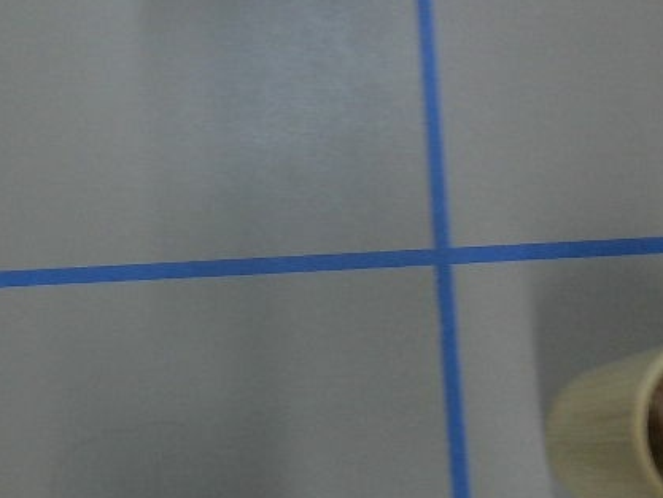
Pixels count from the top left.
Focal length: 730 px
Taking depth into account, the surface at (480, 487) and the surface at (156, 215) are 245 millimetres apart.
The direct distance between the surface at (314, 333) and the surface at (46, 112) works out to 222 millimetres.
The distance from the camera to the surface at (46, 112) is 462 millimetres.
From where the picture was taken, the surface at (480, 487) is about 406 millimetres away.
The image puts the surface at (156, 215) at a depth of 445 millimetres.
